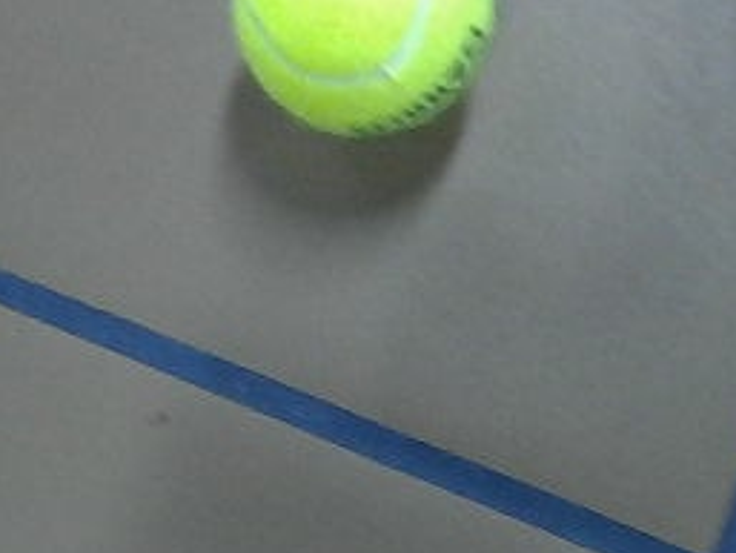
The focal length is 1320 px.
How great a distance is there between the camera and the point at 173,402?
0.372 meters

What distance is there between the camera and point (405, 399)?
363 mm

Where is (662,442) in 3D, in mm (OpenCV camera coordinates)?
(79, 45, 351)

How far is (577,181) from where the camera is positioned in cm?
36.8

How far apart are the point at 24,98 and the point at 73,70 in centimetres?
1.7

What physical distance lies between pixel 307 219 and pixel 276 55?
6.0cm

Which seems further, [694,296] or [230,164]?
[230,164]

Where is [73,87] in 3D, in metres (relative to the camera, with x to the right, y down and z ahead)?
(-0.086, -0.055, 0.395)

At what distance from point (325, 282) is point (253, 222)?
2.7 cm

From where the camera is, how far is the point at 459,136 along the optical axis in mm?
375

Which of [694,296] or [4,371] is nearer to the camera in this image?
[694,296]

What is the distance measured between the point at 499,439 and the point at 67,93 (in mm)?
162

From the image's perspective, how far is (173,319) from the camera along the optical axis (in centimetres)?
37.7

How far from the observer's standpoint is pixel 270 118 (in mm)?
384

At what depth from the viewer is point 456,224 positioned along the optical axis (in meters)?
0.370

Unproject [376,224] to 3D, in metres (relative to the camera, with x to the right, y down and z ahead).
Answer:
(0.002, -0.014, 0.374)

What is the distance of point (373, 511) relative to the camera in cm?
35.9

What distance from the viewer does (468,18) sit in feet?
1.089

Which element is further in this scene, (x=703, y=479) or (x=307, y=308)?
(x=307, y=308)

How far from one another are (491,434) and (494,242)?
53 millimetres

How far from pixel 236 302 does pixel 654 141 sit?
125 mm
